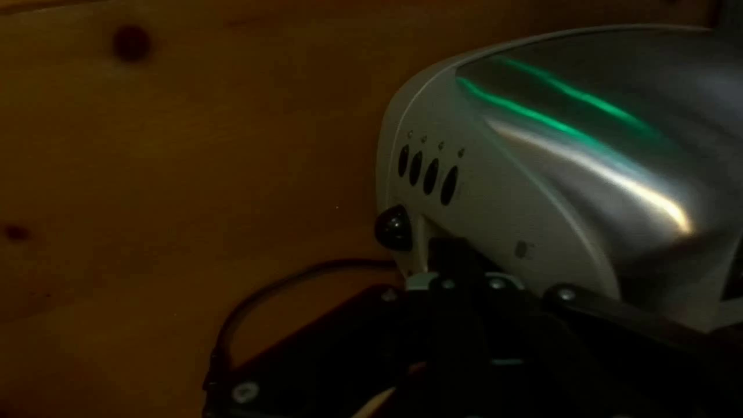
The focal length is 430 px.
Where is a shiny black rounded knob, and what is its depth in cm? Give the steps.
Position in the image: (395, 227)
Edge pixels: (386, 210), (399, 250)
Size in pixels = √((399 - 386)² + (250 - 210)²) = 42 px
Actual size ≈ 2.2 cm
Distance = focal length × actual size / size in pixels = 430 × 2.2 / 42 = 22.5 cm
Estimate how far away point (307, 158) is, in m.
0.262
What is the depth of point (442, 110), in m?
0.194
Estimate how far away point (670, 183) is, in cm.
13.0
